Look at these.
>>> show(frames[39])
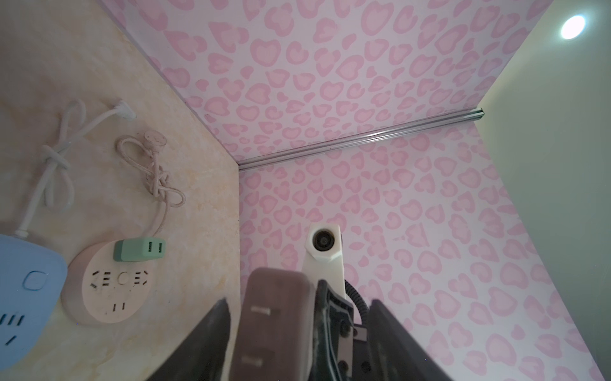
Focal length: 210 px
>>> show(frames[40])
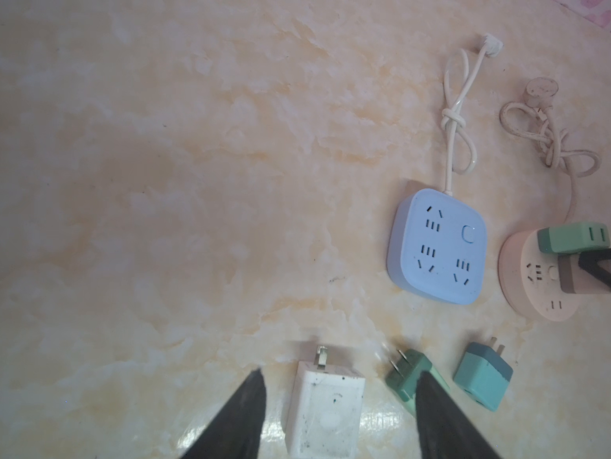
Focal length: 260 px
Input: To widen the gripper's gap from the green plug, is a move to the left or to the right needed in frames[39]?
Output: right
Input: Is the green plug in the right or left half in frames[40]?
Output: right
